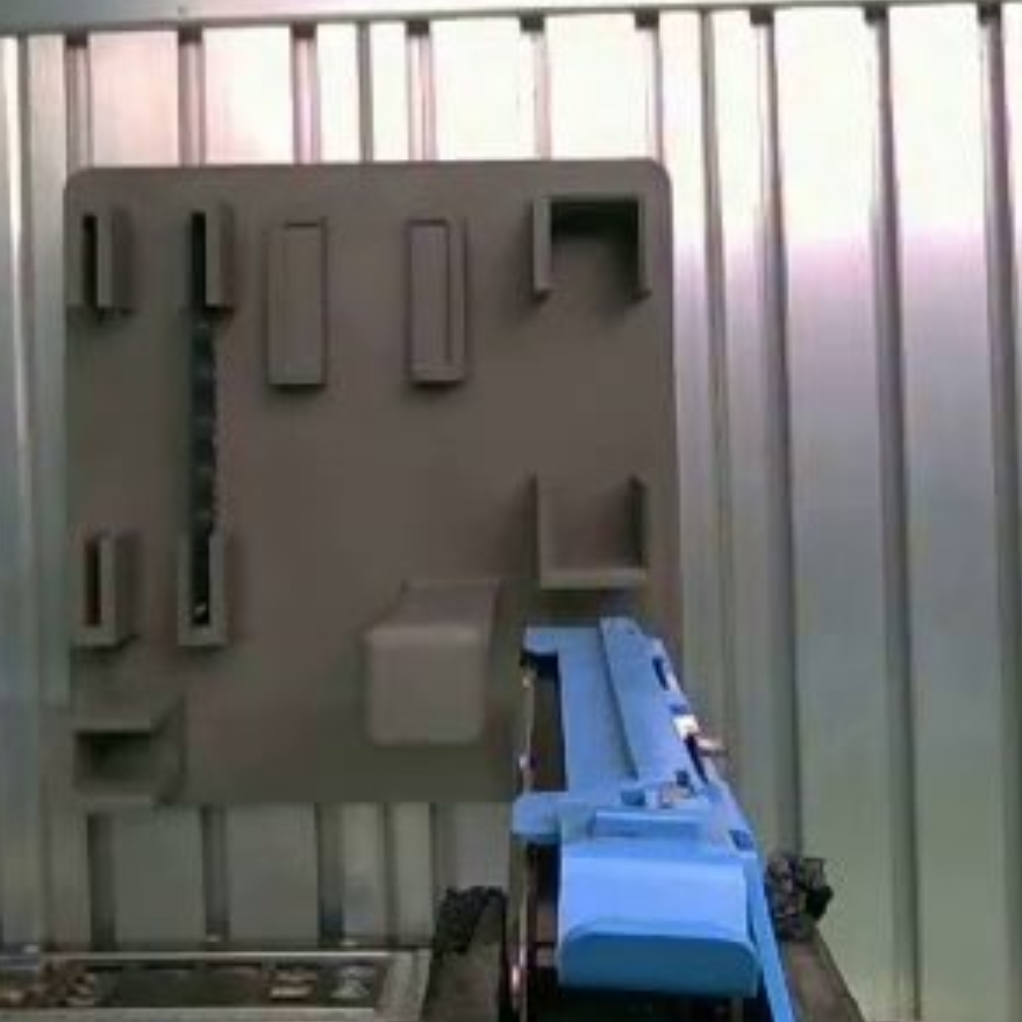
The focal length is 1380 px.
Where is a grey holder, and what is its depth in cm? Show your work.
Pixel: (374, 392)
Edge pixels: (364, 169), (375, 801)
Size in pixels = √((375 − 364)² + (801 − 169)²) = 632 px
Real size ≈ 21.3 cm
Depth = focal length × real size ÷ size in pixels = 1380 × 21.3 ÷ 632 = 46.5 cm
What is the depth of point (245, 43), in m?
0.474
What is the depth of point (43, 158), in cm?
47.4
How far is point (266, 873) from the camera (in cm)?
47.1
